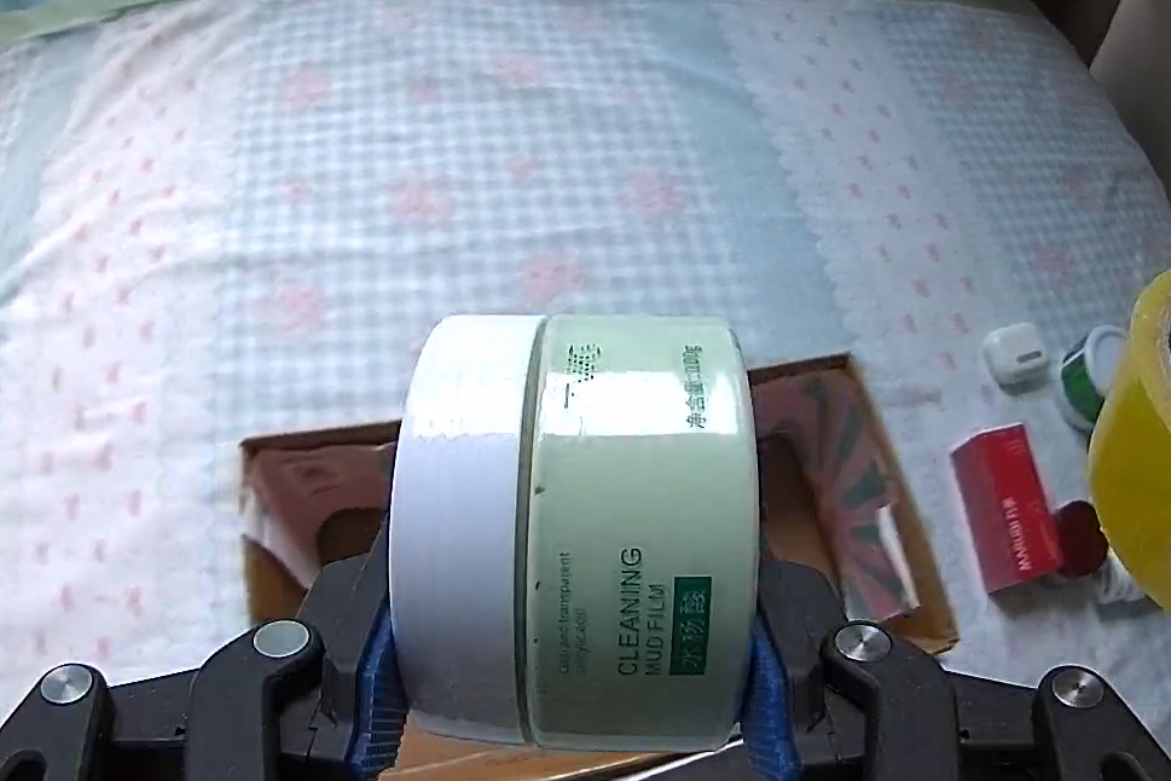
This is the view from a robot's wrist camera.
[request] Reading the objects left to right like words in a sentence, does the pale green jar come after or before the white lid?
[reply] before
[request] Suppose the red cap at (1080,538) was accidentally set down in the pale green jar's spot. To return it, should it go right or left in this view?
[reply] right
